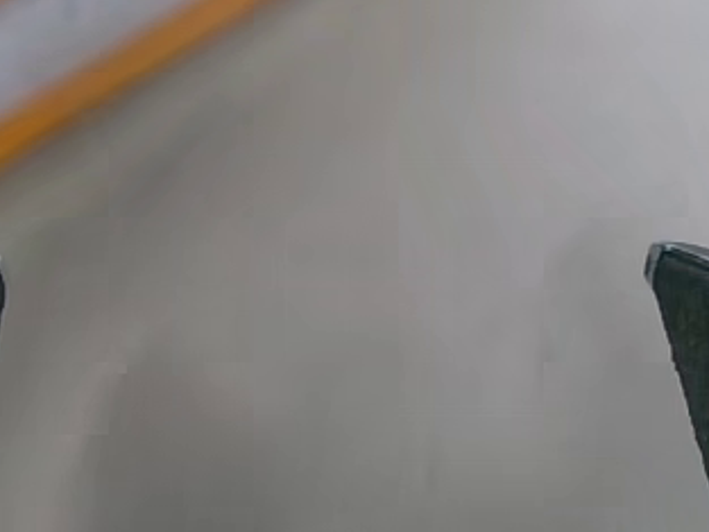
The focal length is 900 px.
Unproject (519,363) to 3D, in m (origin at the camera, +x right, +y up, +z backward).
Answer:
(0.022, -0.013, -0.127)

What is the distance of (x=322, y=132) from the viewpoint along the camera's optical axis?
0.503ft

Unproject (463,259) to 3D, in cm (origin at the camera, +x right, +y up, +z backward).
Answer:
(1.6, 0.1, -13.7)

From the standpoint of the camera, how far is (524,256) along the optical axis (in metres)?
0.138

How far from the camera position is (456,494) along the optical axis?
115 mm

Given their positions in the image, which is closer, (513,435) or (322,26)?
(513,435)

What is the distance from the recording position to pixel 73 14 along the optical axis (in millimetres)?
138

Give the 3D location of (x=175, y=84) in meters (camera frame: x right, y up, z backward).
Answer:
(-0.033, 0.033, -0.159)

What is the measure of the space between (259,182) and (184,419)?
0.145ft

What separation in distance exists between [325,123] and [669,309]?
0.071m

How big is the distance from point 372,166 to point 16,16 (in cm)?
6.2

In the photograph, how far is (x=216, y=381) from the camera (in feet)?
0.406

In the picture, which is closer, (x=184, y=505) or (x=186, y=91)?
(x=184, y=505)

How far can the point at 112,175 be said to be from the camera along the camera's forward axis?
146mm

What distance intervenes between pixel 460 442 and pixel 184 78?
0.273 feet

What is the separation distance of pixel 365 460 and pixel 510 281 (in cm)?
3.6

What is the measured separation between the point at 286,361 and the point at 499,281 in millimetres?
34

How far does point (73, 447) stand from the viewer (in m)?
0.116

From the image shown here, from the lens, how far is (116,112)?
154mm

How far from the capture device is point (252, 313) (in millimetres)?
131
